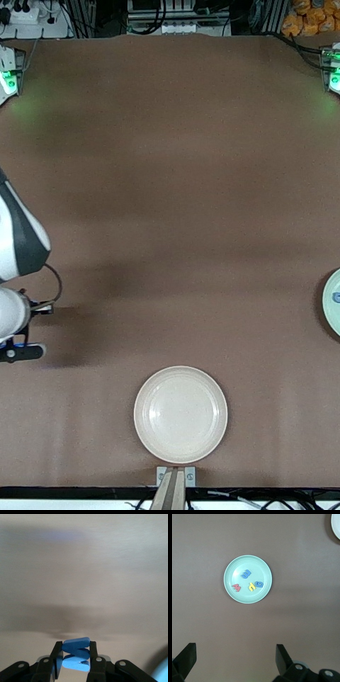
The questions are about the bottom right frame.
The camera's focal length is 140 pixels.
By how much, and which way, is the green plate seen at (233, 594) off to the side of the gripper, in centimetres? Best guess: 3.9 centimetres left.
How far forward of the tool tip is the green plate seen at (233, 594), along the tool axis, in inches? Approximately 16.8 inches.
